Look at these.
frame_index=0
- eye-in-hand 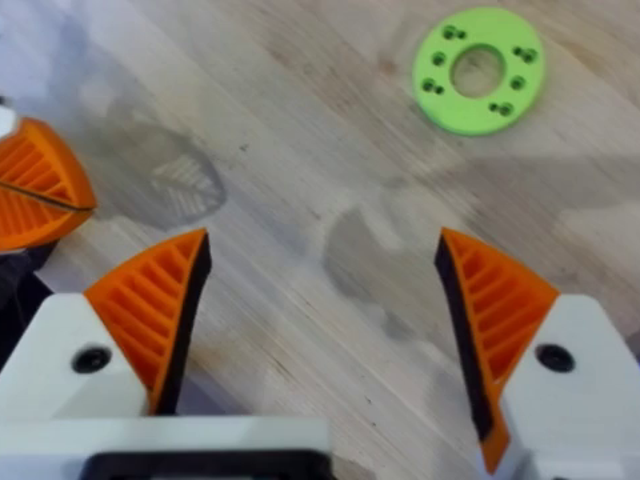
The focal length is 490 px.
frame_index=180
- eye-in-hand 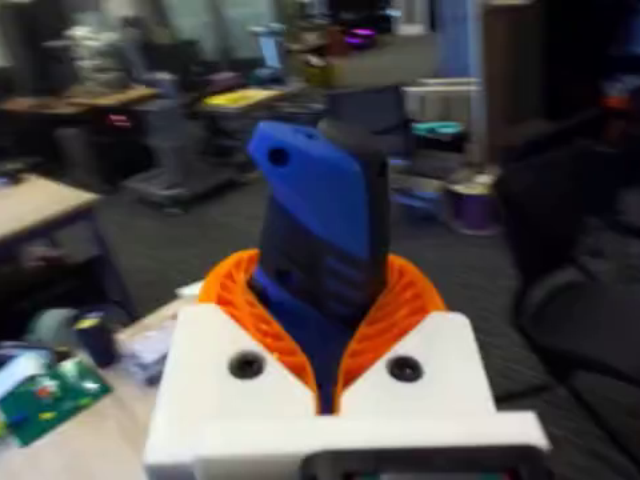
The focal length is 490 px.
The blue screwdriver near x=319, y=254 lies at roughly 5.7 inches from the camera.
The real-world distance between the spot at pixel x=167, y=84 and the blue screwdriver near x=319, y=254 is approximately 168.9 inches.
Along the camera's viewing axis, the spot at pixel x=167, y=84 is 158.6 inches out.
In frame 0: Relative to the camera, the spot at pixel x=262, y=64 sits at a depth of 16.1 inches.
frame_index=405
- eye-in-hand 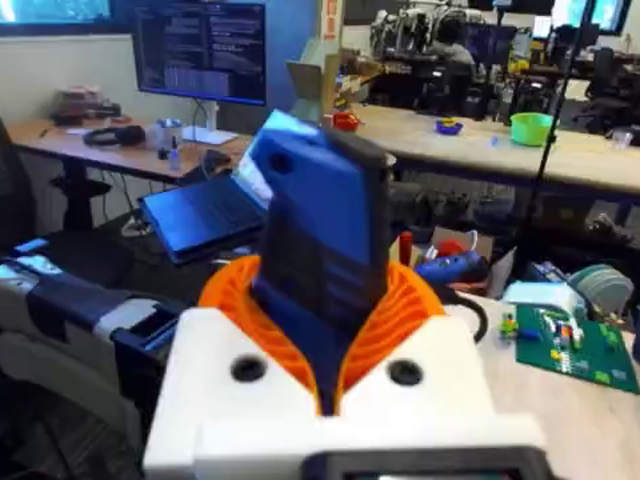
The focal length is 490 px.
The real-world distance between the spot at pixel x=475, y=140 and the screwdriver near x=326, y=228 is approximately 92.6 inches.
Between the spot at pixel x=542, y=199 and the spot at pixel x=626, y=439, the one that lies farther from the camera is the spot at pixel x=542, y=199.
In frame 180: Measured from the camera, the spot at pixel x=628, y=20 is 99.9 inches away.
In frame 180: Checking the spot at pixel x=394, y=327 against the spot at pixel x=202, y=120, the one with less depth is the spot at pixel x=394, y=327.
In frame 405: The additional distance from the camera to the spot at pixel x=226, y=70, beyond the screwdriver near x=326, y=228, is 67.5 inches.
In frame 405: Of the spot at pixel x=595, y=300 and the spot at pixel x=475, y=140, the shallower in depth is the spot at pixel x=595, y=300.
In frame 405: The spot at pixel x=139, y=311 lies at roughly 16.1 inches from the camera.
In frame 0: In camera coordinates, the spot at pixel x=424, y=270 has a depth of 15.7 inches.
